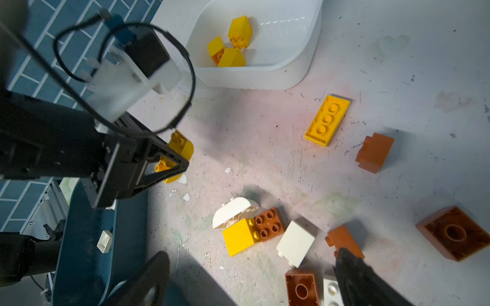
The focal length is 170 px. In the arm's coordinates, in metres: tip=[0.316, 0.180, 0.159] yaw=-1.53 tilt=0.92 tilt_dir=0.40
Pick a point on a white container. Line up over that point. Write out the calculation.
White container: at (284, 21)
Going straight down, the gripper lands at: (293, 243)
Gap right in the image ≈ 0.022 m (measured in the arm's xy plane; from this camera angle, the point appears left of the landing spot)
Gap up in the image ≈ 0.356 m
Image right, in the arm's axes = (cos(yaw), sin(yaw)) = (cos(-1.53), sin(-1.53)) = (0.041, -0.999)
Image up, in the arm's axes = (-sin(yaw), cos(yaw)) = (0.999, 0.041)
Move = gap right × image right + gap up × image up = 0.022 × (0.041, -0.999) + 0.356 × (0.999, 0.041) = (0.357, -0.007) m
Goal = tip + move = (0.316, 0.180) + (0.357, -0.007) = (0.673, 0.173) m
Distance to move = √(0.357² + (-0.007)²) = 0.357 m
Already lined up (within 0.02 m)? 0.357 ≥ 0.02, so no
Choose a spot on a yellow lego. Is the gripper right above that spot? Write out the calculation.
Yellow lego: at (324, 125)
Going straight down, the gripper lands at: (293, 243)
Gap right in the image ≈ 0.056 m
Gap up in the image ≈ 0.139 m
Image right, in the arm's axes = (cos(yaw), sin(yaw)) = (cos(-1.53), sin(-1.53)) = (0.041, -0.999)
Image up, in the arm's axes = (-sin(yaw), cos(yaw)) = (0.999, 0.041)
Move = gap right × image right + gap up × image up = 0.056 × (0.041, -0.999) + 0.139 × (0.999, 0.041) = (0.141, -0.050) m
Goal = tip + move = (0.316, 0.180) + (0.141, -0.050) = (0.457, 0.130) m
Distance to move = √(0.141² + (-0.050)²) = 0.150 m
Lined up (within 0.02 m)? 0.150 ≥ 0.02, so no
